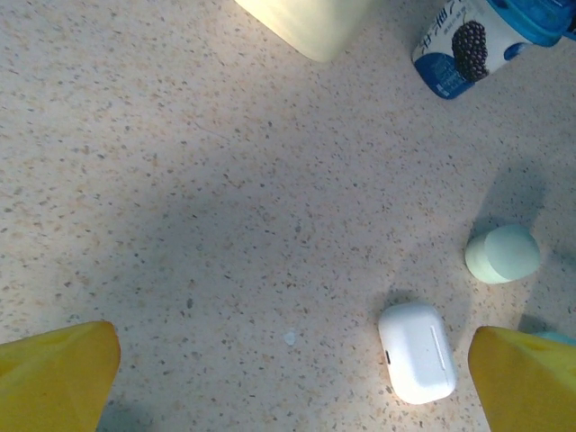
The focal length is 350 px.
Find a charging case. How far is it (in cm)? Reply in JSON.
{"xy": [412, 333], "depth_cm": 21.7}
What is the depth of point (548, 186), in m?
0.349
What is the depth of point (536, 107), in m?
0.395
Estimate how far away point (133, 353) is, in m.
0.184
